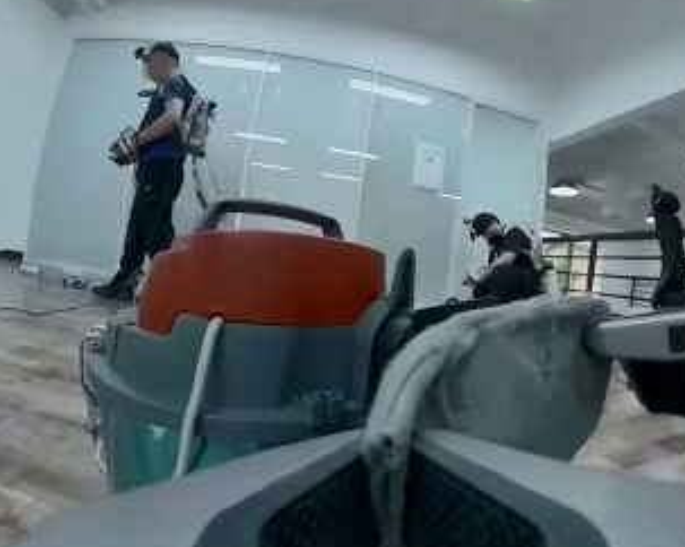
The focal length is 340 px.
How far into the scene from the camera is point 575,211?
589.3cm

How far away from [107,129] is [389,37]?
3220mm

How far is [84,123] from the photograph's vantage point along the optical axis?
3.07m

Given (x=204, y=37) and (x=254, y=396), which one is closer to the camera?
(x=254, y=396)

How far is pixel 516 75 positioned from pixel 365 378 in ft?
15.26

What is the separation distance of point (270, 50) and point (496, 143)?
2.75 m

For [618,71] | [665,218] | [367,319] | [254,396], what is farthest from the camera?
[618,71]

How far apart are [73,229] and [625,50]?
600.8 centimetres

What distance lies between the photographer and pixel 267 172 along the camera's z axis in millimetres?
3323

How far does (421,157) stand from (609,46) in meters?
2.49

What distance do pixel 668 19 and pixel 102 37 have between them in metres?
5.79

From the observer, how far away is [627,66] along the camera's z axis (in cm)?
237.0

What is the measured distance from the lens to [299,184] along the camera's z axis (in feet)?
11.04

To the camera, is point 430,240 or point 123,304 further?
point 430,240

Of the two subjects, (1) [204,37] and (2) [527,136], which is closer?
(1) [204,37]

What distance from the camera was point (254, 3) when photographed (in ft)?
10.29

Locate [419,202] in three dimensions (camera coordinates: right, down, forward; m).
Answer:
(0.812, -0.763, 3.515)

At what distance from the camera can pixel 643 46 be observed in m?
2.14

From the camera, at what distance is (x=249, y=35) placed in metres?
3.17

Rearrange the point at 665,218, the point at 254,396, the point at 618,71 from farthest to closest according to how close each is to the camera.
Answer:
the point at 618,71
the point at 665,218
the point at 254,396

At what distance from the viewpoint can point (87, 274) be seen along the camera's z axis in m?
3.12

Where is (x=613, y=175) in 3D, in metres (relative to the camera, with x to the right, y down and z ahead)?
(5.187, -1.884, 5.195)

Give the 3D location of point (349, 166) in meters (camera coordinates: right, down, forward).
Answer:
(0.056, -1.102, 3.397)
